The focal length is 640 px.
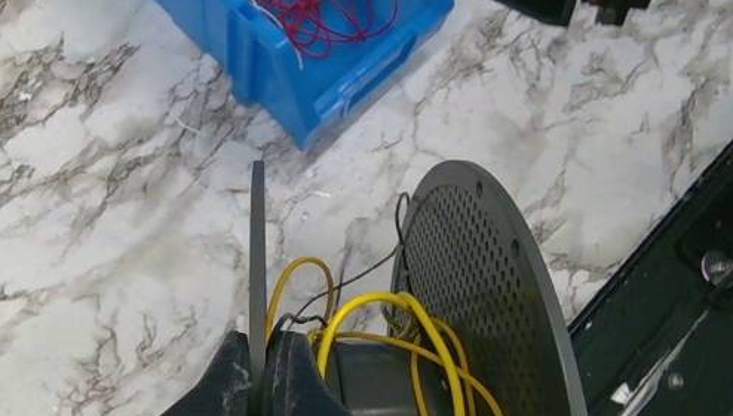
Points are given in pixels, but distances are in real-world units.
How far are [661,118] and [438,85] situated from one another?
0.629 feet

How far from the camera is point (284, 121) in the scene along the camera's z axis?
47.3cm

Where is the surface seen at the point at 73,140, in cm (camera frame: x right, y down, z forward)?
(-21.3, -5.0, 45.2)

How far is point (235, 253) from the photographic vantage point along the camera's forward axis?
17.81 inches

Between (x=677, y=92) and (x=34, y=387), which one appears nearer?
(x=34, y=387)

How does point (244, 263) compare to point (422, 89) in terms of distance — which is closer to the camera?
point (244, 263)

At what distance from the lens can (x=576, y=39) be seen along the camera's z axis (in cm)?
57.3

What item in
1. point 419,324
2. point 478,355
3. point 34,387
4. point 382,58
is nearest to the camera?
point 478,355

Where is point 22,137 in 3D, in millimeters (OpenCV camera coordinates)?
(-247, -52, 445)

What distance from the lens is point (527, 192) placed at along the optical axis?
20.40 inches

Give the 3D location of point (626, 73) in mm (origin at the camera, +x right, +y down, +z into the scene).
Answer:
(217, -111, 573)

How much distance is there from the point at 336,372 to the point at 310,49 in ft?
1.221

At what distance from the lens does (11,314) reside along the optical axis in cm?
40.6

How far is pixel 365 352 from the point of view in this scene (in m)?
0.189

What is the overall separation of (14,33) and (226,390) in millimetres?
469

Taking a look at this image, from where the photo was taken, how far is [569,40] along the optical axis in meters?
0.571

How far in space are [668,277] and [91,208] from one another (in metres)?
0.440

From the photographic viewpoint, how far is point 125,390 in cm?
40.7

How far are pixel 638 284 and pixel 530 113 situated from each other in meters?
0.158

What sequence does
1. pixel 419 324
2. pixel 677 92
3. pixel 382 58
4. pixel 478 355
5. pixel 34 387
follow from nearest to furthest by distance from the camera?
pixel 478 355
pixel 419 324
pixel 34 387
pixel 382 58
pixel 677 92

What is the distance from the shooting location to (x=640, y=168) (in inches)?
21.55

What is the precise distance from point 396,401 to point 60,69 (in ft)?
1.335

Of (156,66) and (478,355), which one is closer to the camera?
(478,355)
